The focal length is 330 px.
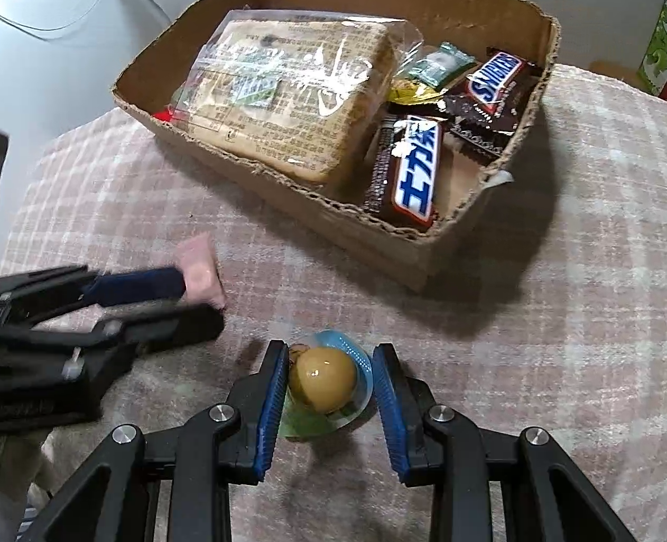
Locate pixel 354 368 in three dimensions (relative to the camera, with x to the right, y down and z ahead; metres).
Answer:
(0.008, 0.037, 0.120)

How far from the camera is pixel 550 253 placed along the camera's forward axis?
0.429ft

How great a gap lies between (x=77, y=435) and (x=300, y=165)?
0.24 meters

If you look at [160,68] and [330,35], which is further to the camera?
[160,68]

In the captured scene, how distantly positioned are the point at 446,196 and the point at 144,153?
23.1 cm

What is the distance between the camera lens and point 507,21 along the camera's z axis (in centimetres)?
12.6

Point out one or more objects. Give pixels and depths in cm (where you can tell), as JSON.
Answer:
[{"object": "cardboard box", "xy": [450, 243]}, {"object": "pink-and-white checked cloth", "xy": [590, 305], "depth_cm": 11.9}, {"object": "clear cup", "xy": [325, 379]}, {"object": "large cracker pack", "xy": [294, 94], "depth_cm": 12.6}, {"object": "small pink packet", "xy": [200, 273]}]

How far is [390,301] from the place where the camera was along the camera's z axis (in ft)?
0.47

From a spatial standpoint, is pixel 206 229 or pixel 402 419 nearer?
pixel 402 419

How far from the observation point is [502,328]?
12.8cm

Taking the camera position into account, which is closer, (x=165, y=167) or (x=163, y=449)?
(x=163, y=449)

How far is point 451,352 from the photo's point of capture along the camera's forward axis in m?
0.13

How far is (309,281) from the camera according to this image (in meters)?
0.16

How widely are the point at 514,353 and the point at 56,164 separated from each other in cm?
48.5

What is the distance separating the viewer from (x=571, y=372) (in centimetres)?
11.2

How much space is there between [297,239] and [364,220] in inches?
3.18

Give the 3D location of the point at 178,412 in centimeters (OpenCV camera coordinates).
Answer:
(-8.3, 7.7, 15.0)

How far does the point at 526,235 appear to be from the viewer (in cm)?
13.7
